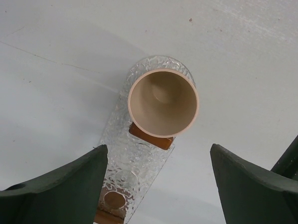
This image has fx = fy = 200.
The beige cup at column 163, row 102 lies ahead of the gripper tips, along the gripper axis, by 15 cm.
